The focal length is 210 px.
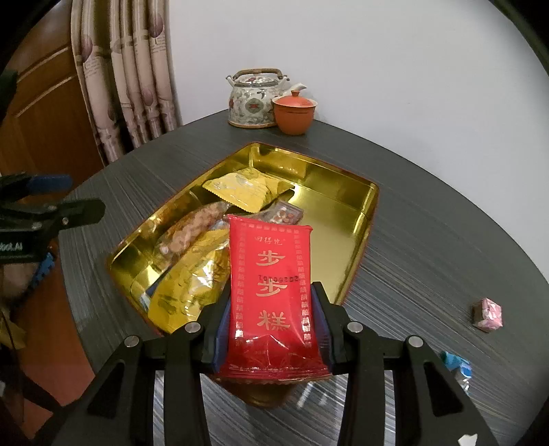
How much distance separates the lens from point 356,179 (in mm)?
221

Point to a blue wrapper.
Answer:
(456, 364)

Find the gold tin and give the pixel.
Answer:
[357,240]

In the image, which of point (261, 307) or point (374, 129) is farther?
point (374, 129)

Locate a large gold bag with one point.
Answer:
(192, 285)

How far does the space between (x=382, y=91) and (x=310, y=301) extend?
0.428 meters

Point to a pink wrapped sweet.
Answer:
(487, 314)

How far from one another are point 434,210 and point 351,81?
30.8 cm

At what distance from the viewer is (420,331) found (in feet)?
0.496

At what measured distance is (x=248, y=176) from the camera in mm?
232

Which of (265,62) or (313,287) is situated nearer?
(313,287)

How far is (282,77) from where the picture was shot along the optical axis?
36.6 centimetres

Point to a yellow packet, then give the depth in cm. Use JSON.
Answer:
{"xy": [250, 190], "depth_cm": 21.8}

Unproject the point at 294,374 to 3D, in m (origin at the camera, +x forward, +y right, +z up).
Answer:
(0.084, 0.011, -0.067)

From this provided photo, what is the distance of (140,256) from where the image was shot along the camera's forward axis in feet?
0.575

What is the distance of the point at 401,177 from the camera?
1.037ft

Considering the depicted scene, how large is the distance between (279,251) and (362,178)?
15.0cm

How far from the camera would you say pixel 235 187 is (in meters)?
0.220

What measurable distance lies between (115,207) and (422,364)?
36.3cm

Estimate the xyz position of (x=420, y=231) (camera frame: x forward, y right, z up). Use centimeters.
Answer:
(23.5, 20.0, 0.1)

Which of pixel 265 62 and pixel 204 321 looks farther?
pixel 265 62

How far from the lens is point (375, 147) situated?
38.4cm

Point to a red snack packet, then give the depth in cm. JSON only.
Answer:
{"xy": [271, 285], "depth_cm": 11.0}
